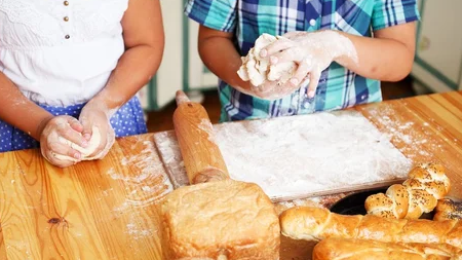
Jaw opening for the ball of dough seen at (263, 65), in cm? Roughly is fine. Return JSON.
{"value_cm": 8}

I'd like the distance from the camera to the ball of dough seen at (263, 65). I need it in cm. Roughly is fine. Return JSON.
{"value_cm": 153}

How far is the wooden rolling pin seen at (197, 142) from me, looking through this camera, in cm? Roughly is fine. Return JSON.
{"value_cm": 153}

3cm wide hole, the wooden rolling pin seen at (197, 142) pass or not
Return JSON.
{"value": false}

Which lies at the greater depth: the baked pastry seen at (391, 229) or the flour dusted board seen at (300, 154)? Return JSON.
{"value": "flour dusted board"}

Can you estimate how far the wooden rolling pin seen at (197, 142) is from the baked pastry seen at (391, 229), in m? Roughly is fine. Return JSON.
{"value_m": 0.35}

